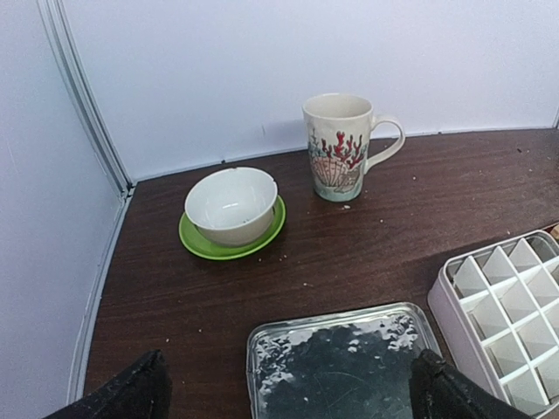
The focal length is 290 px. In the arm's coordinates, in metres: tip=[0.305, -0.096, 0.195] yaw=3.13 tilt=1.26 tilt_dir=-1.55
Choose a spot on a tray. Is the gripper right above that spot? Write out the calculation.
Tray: at (493, 296)
Spot straight below the gripper: below the image
Offset right in the image ≈ 0.188 m
Offset up in the image ≈ 0.090 m
Image right, in the arm's axes = (cos(yaw), sin(yaw)) = (cos(3.13), sin(3.13)) = (-1.000, 0.012)
Image up, in the arm's axes = (-sin(yaw), cos(yaw)) = (-0.012, -1.000)
Move = offset right × image right + offset up × image up = 0.188 × (-1.000, 0.012) + 0.090 × (-0.012, -1.000) = (-0.189, -0.088) m
New position = tip + move = (0.305, -0.096) + (-0.189, -0.088) = (0.116, -0.184) m
Length of the move = √((-0.189)² + (-0.088)²) = 0.208 m
Lined up (within 0.02 m)? 0.208 ≥ 0.02, so no
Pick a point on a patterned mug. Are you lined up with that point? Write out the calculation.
Patterned mug: at (341, 122)
Spot straight below the gripper: below the image
Offset right in the image ≈ 0.056 m
Offset up in the image ≈ 0.290 m
Image right, in the arm's axes = (cos(yaw), sin(yaw)) = (cos(3.13), sin(3.13)) = (-1.000, 0.012)
Image up, in the arm's axes = (-sin(yaw), cos(yaw)) = (-0.012, -1.000)
Move = offset right × image right + offset up × image up = 0.056 × (-1.000, 0.012) + 0.290 × (-0.012, -1.000) = (-0.059, -0.289) m
New position = tip + move = (0.305, -0.096) + (-0.059, -0.289) = (0.246, -0.385) m
Length of the move = √((-0.059)² + (-0.289)²) = 0.295 m
Lined up (within 0.02 m)? 0.295 ≥ 0.02, so no
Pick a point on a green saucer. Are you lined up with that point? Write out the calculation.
Green saucer: at (195, 242)
Spot straight below the gripper: below the image
Offset right in the image ≈ -0.142 m
Offset up in the image ≈ 0.224 m
Image right, in the arm's axes = (cos(yaw), sin(yaw)) = (cos(3.13), sin(3.13)) = (-1.000, 0.012)
Image up, in the arm's axes = (-sin(yaw), cos(yaw)) = (-0.012, -1.000)
Move = offset right × image right + offset up × image up = -0.142 × (-1.000, 0.012) + 0.224 × (-0.012, -1.000) = (0.139, -0.226) m
New position = tip + move = (0.305, -0.096) + (0.139, -0.226) = (0.444, -0.322) m
Length of the move = √(0.139² + (-0.226)²) = 0.265 m
Lined up (within 0.02 m)? 0.265 ≥ 0.02, so no
